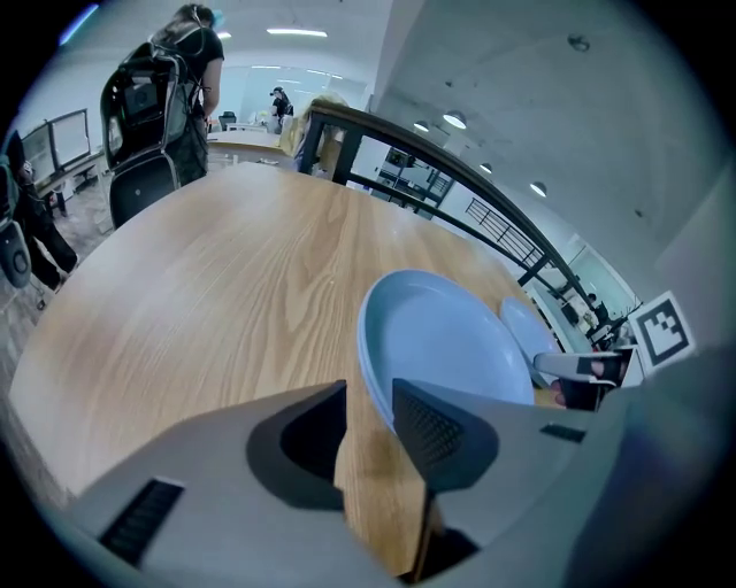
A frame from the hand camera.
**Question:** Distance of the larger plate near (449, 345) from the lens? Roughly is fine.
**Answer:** ~18 centimeters

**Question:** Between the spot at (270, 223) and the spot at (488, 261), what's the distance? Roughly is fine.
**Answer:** ~73 centimeters

